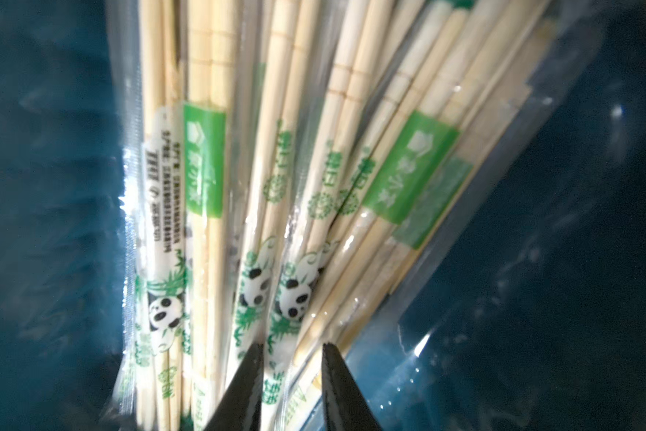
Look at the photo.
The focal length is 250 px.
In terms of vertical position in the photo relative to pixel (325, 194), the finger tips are further down.
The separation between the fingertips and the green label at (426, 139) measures 8.3 cm.
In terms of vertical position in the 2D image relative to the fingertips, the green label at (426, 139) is further up.
